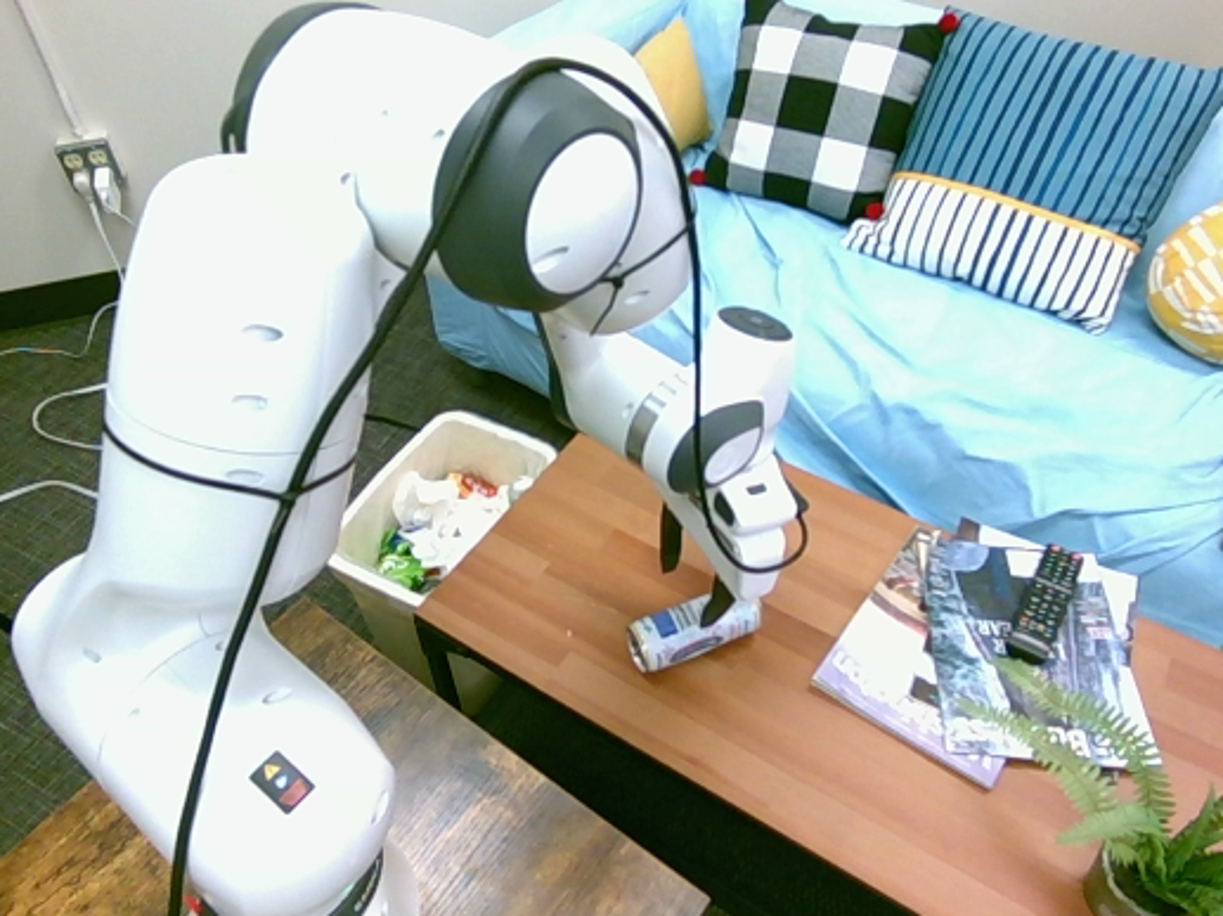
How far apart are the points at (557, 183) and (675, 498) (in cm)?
62.1
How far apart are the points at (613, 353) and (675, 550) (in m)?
0.30
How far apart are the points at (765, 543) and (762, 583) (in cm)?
4.4
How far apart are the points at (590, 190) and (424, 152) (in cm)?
7.3
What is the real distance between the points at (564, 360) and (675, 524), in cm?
29.4
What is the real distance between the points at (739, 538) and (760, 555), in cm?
2.6
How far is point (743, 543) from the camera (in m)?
0.86
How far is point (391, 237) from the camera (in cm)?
43.7
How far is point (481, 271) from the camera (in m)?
0.41
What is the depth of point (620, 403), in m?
0.79
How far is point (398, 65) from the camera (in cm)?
42.2
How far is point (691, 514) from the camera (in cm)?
95.4
